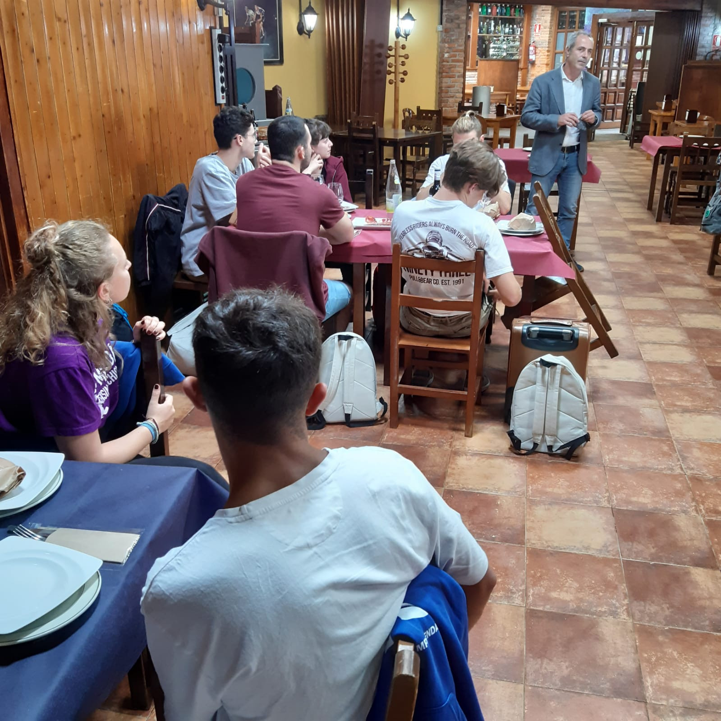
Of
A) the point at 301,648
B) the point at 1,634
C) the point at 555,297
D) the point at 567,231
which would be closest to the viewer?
the point at 301,648

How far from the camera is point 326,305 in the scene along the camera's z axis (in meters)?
3.26

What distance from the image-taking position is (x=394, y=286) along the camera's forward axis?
113 inches

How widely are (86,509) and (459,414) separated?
2167 millimetres

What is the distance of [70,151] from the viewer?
127 inches

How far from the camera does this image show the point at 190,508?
1.43 metres

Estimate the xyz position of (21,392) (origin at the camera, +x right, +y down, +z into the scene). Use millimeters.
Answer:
(-753, 72, 1562)

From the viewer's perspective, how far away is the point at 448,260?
274cm

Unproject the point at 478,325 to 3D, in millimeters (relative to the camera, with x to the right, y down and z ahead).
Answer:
(477, -142, 2844)

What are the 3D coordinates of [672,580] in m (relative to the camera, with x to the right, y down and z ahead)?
(0.96, 0.68, 2.16)

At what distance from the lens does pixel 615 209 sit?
7723mm

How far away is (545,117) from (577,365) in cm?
260

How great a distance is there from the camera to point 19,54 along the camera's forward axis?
2.85 m

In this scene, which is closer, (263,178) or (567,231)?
(263,178)

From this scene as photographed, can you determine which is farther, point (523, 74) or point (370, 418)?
point (523, 74)

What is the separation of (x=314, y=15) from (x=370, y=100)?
4.46 ft

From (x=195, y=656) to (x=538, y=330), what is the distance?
2.34m

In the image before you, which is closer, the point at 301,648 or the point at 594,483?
the point at 301,648

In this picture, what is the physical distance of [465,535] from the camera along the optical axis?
1032mm

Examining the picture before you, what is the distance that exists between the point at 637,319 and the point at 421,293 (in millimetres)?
2073

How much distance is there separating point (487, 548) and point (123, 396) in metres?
1.25

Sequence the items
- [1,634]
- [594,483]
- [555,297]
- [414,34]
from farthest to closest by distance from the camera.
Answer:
[414,34] > [555,297] > [594,483] > [1,634]

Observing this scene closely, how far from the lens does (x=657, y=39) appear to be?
12.1 metres
